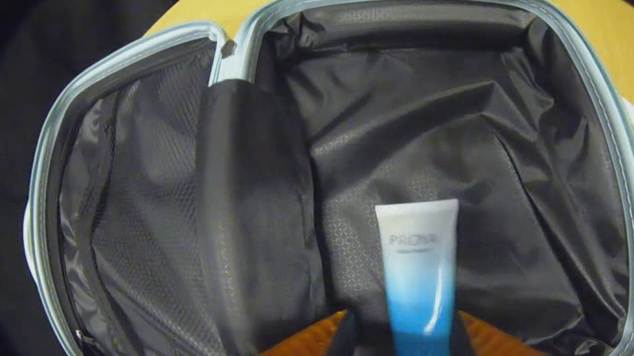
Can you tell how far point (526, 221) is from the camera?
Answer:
About 0.163 m.
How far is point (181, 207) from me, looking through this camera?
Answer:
0.161 m.
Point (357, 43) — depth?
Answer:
Approximately 0.202 m.
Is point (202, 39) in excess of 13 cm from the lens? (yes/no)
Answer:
yes
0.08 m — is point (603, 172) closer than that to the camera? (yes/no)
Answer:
no
